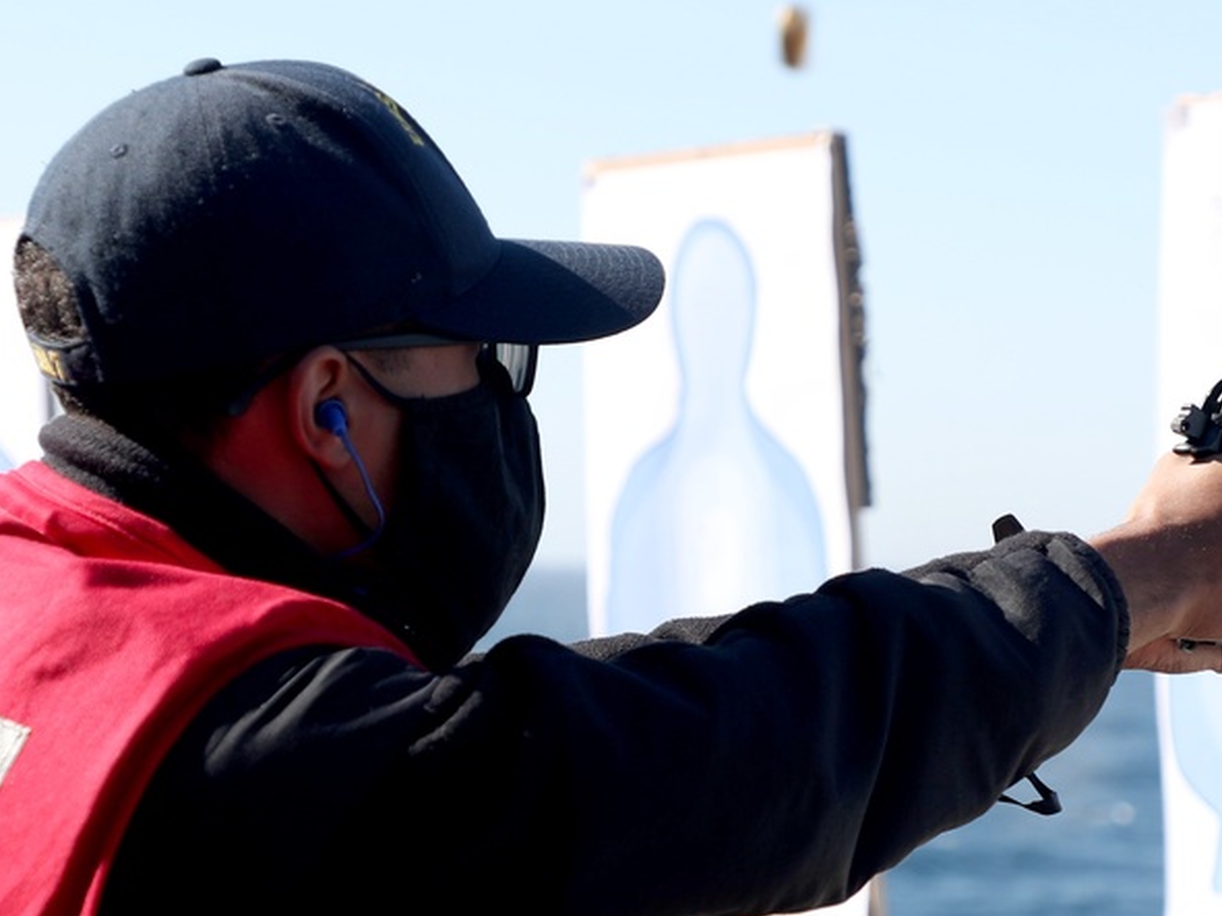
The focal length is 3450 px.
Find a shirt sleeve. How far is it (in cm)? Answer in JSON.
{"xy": [544, 823], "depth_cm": 135.7}
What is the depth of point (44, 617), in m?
1.427
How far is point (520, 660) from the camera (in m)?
1.382
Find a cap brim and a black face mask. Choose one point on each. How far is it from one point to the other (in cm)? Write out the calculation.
Cap brim: at (555, 294), depth ≈ 155.9 cm
Black face mask: at (457, 520), depth ≈ 158.0 cm
Offset across the image ≈ 11.1 cm
Depth offset = 158.0 - 155.9 = 2.1 cm
Total distance = √(offset across the image² + depth offset²) = √(11.1² + 2.1²) = 11.3 cm
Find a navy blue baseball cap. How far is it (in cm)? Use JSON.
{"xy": [292, 234], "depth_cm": 146.8}
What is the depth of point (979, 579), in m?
1.490
